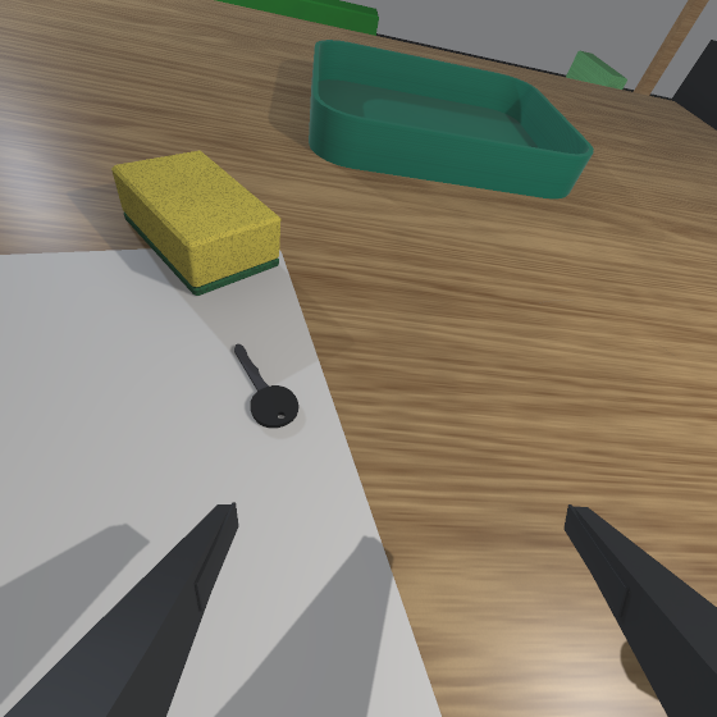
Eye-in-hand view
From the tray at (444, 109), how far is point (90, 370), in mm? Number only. 548
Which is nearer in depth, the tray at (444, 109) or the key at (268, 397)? key
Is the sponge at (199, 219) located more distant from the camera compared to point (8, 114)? No.
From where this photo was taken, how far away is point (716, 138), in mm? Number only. 725
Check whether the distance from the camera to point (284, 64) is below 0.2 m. No.
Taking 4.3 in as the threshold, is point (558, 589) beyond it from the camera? Yes.
